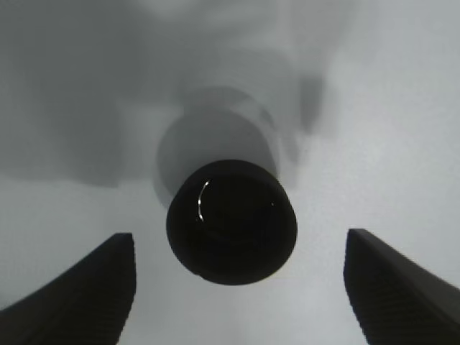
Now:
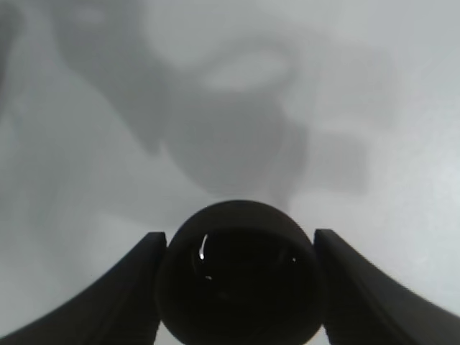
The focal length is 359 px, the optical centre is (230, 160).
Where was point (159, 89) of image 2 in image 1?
out of view
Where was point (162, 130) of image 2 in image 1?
out of view
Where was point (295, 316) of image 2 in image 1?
on the gripper
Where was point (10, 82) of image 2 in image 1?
out of view
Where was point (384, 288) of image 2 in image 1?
on the gripper
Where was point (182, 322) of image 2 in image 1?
on the gripper
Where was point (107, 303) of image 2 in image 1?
on the gripper
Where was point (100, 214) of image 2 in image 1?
out of view
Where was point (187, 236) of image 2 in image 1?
on the gripper
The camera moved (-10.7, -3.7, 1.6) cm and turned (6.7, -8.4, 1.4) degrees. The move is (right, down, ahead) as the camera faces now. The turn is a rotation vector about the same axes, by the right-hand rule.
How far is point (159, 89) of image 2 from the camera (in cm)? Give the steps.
Same point in image 1: out of view, so can't triangulate
Depth ≈ 16.8 cm
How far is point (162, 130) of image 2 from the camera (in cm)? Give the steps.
Same point in image 1: out of view, so can't triangulate
Depth ≈ 17.1 cm
